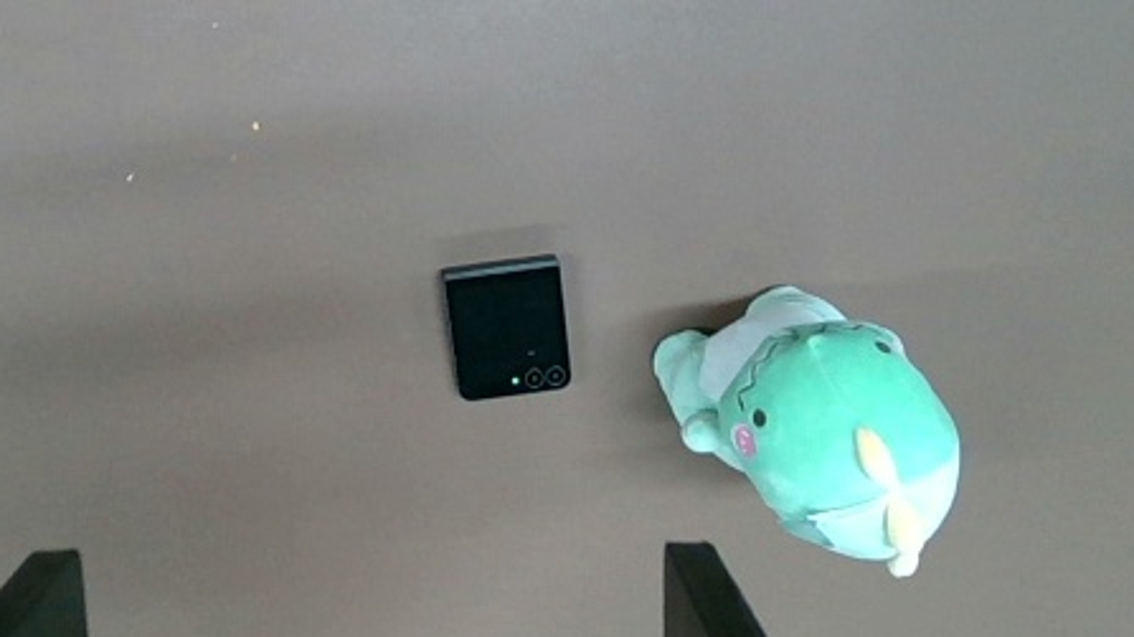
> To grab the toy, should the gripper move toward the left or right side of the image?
right
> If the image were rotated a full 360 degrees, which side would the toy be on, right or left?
right
